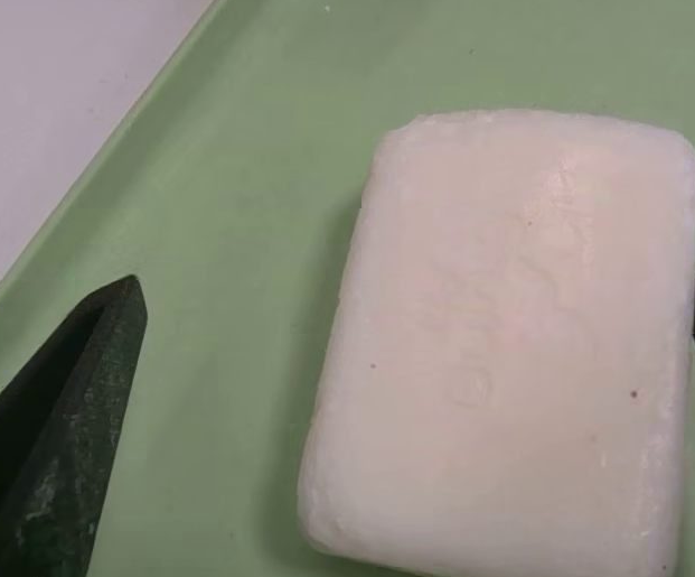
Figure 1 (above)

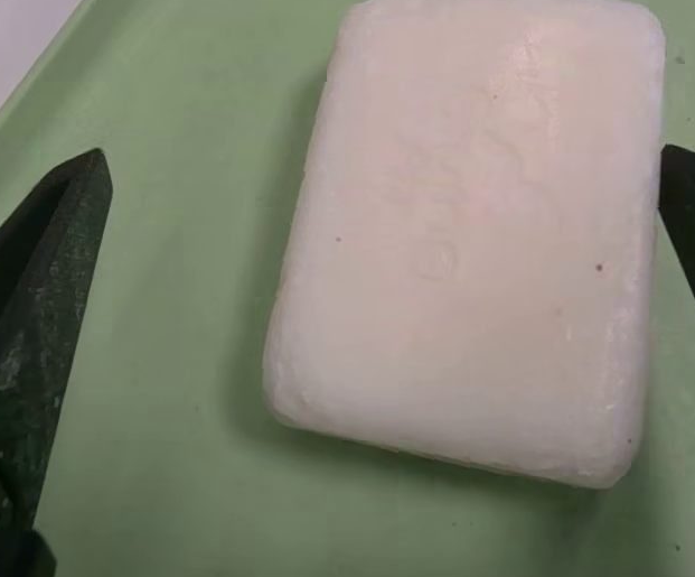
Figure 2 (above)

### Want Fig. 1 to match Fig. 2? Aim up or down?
down

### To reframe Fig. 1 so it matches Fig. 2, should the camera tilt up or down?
down

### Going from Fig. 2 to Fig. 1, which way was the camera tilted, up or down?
up

